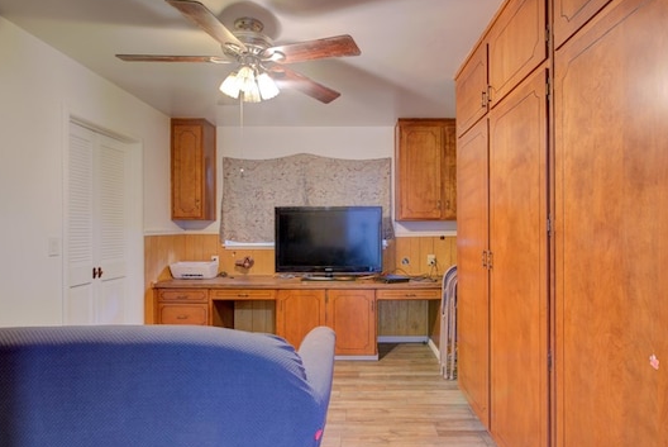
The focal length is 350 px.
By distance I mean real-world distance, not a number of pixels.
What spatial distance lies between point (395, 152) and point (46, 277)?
3.12 m

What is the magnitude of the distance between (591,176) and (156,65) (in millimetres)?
2650

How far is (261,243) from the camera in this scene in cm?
399

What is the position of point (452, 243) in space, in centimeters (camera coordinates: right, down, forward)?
(134, 23, 389)

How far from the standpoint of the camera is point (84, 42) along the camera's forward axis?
2223mm

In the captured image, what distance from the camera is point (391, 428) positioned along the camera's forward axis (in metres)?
2.24

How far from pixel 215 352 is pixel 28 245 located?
1.81 metres

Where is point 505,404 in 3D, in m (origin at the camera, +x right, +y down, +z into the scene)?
(0.90, 0.94, 1.78)

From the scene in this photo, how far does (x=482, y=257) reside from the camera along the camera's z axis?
2.04 metres

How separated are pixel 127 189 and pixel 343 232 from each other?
2.00 meters

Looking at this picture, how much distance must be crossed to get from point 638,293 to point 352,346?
107 inches

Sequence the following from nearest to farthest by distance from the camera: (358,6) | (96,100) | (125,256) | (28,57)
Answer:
(358,6) → (28,57) → (96,100) → (125,256)

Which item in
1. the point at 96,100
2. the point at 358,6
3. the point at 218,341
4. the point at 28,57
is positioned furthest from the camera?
the point at 96,100

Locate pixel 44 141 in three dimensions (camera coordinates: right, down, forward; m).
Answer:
(-1.72, -0.49, 2.23)

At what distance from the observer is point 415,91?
2859 mm

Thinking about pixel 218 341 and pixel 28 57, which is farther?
pixel 28 57

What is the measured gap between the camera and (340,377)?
3.02 m

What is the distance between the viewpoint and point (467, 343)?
237cm

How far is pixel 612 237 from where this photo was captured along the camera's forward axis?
39.9 inches

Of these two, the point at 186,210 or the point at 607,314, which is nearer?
the point at 607,314

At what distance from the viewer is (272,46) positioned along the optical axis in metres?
1.91

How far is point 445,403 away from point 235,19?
2.81m

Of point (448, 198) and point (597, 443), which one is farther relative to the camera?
point (448, 198)
